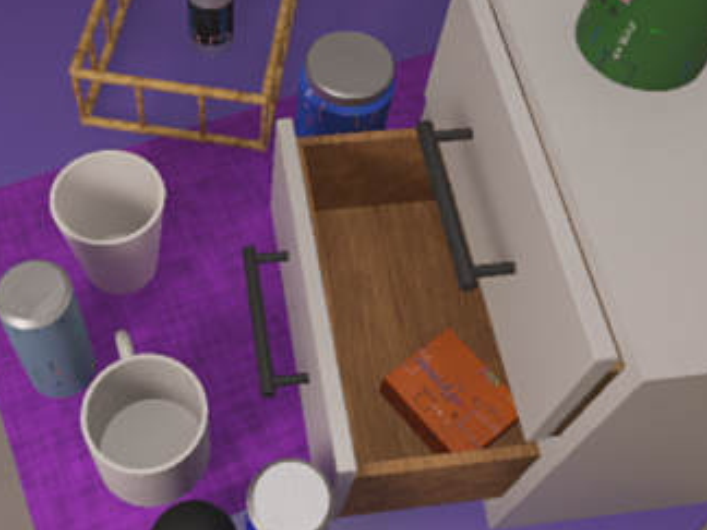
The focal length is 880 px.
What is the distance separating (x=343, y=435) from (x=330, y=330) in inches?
2.84

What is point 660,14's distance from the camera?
467 mm

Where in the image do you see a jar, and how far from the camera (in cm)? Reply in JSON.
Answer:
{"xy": [345, 86], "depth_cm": 71.5}

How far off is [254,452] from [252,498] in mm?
150

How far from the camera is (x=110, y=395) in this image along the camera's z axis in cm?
64.1

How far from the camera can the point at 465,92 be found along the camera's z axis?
590mm

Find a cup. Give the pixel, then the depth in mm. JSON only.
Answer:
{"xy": [112, 210], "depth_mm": 731}

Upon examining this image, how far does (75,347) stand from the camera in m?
0.625

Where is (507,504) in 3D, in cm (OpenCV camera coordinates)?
(10.5, 16.6, 63.1)

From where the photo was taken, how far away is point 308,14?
92.1cm

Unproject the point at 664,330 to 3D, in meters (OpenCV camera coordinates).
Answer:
(0.148, 0.031, 0.443)

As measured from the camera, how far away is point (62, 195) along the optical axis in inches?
26.36

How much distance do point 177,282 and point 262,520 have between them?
10.88 inches

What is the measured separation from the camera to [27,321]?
0.568 meters

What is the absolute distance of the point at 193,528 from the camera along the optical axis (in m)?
0.584
